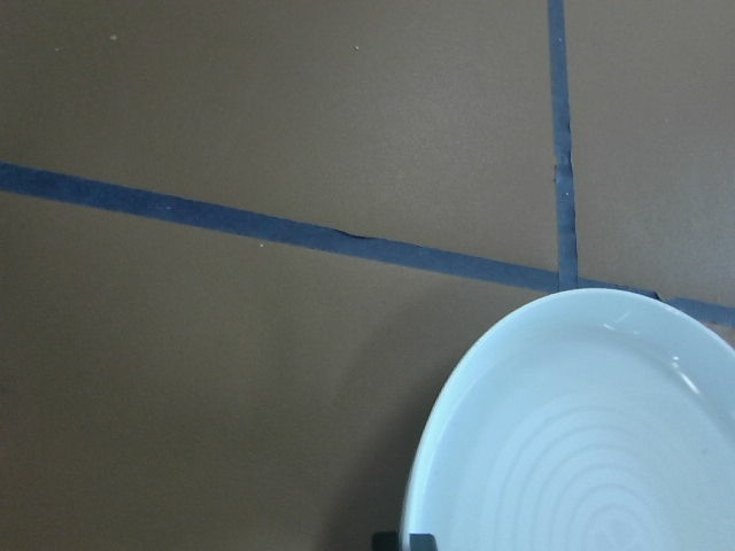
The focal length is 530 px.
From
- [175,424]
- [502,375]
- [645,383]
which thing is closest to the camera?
[175,424]

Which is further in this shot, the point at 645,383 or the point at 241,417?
the point at 645,383

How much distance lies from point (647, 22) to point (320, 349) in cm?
25.8

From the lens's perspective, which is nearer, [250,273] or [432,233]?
[250,273]

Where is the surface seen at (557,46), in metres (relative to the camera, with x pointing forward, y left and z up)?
(0.266, -0.094, 0.116)

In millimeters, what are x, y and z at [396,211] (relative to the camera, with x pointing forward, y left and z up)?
(214, -11, 27)

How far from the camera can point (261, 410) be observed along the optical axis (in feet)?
0.584

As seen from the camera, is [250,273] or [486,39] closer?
[250,273]

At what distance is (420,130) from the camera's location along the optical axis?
0.748ft

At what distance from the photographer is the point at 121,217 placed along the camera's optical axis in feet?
0.592

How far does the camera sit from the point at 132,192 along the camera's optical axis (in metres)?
0.184

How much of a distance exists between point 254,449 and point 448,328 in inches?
3.29

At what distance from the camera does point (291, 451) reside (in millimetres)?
177

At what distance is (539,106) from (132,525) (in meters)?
0.235

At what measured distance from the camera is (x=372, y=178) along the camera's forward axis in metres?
0.215

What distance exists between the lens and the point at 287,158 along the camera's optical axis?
0.205m

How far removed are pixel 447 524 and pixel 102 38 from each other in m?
0.210

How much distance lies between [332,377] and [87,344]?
7.9 cm

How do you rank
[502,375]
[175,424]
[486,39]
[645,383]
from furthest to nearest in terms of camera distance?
[486,39], [645,383], [502,375], [175,424]

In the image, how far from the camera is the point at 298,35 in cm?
22.2

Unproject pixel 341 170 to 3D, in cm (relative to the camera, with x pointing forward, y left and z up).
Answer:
(21.1, 1.0, 4.3)

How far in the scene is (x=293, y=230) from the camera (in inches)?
7.80

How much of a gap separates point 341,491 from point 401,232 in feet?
0.322
